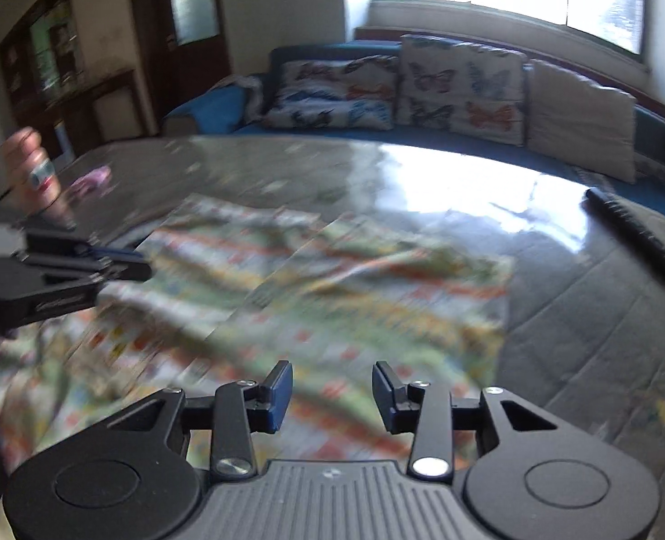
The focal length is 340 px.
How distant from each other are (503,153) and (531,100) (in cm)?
35.6

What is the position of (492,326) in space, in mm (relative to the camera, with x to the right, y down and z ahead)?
(104, 36, 200)

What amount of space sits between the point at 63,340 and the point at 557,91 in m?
1.820

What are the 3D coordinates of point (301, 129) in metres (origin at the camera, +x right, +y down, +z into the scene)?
(-0.140, -0.645, 1.445)

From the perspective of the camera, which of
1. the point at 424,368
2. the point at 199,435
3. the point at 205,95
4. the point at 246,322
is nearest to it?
the point at 199,435

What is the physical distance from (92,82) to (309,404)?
10.540ft

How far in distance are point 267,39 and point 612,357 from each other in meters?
2.174

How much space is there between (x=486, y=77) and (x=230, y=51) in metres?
1.545

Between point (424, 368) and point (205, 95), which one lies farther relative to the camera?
point (205, 95)

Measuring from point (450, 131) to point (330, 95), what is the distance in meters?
0.600

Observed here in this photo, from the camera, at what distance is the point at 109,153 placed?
57.4 centimetres

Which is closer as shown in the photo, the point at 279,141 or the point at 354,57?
the point at 279,141

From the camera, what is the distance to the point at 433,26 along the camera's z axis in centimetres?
176.6

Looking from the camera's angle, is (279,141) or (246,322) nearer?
(246,322)

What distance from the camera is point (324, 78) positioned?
4.992ft

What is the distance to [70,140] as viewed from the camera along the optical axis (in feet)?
6.949

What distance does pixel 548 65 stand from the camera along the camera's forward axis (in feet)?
3.675

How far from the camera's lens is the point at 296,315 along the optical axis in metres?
0.230

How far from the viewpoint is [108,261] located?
0.197 m

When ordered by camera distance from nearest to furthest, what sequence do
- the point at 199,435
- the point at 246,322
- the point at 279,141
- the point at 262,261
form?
the point at 199,435, the point at 246,322, the point at 262,261, the point at 279,141

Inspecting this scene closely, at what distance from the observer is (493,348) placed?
0.616ft

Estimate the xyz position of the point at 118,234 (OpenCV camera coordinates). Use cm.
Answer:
(-24.8, -4.4, 33.5)

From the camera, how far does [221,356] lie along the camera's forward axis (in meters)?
0.206
